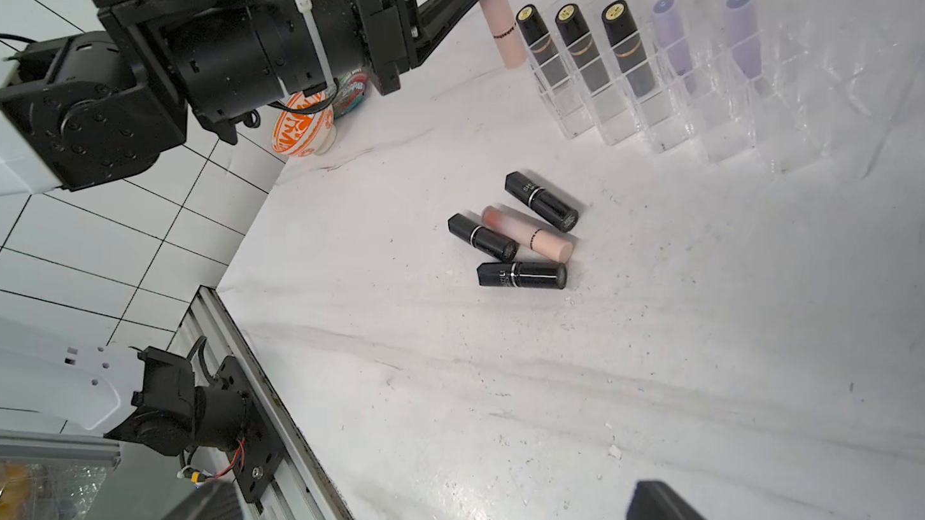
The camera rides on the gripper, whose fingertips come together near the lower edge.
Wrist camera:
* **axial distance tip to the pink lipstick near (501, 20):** 27.1 centimeters
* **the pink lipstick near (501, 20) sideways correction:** 4.4 centimeters to the right
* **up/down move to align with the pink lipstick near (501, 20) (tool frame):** 9.4 centimeters up
